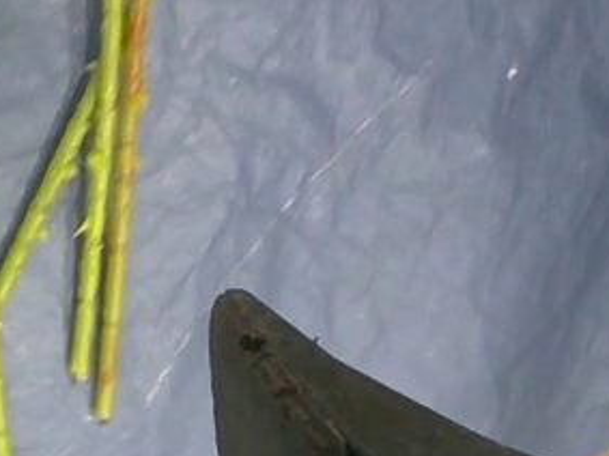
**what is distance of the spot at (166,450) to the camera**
It's about 10.6 inches away.

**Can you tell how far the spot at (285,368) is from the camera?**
Looks like 4.2 inches.

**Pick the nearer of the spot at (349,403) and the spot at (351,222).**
Pretty sure it's the spot at (349,403).

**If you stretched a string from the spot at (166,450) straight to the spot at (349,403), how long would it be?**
About 7.2 inches.

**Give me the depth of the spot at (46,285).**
9.4 inches from the camera.

